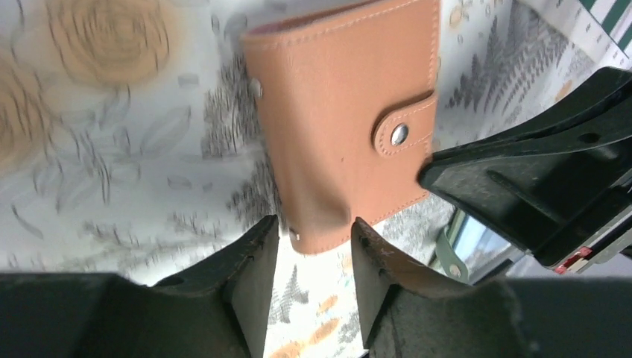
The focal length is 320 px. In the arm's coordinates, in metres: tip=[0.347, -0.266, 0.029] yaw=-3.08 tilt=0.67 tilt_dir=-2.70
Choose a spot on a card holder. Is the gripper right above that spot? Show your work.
Card holder: at (340, 63)
Spot straight below the gripper: (312, 222)
Error right in the image ≈ 0.008 m
Error up in the image ≈ 0.072 m
Image right, in the arm's axes = (cos(yaw), sin(yaw)) = (cos(-3.08), sin(-3.08)) = (-0.998, -0.062)
Image up, in the arm's axes = (-sin(yaw), cos(yaw)) = (0.062, -0.998)
Move = error right × image right + error up × image up = 0.008 × (-0.998, -0.062) + 0.072 × (0.062, -0.998) = (-0.004, -0.072) m
Target = tip + move = (0.347, -0.266) + (-0.004, -0.072) = (0.343, -0.338) m
Length of the move = √((-0.004)² + (-0.072)²) = 0.072 m
Lined up (within 0.02 m)? 0.072 ≥ 0.02, so no
